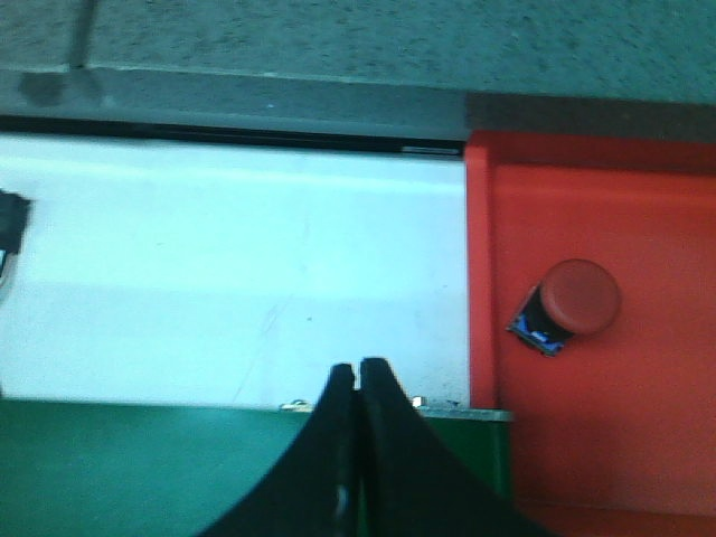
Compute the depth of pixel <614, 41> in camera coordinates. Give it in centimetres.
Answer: The depth is 29.8cm.
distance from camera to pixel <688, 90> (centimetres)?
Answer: It's roughly 28.9cm from the lens.
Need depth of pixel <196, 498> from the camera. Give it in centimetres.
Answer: 25.0cm from the camera.
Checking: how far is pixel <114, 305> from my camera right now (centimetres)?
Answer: I'd say 34.7cm.
